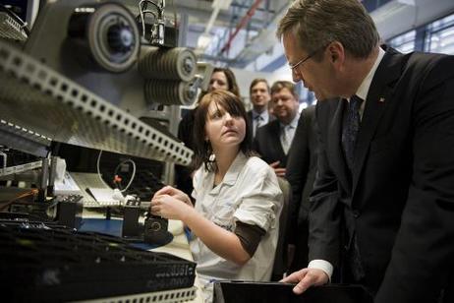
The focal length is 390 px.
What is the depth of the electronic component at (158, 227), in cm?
133.5
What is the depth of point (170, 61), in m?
0.588
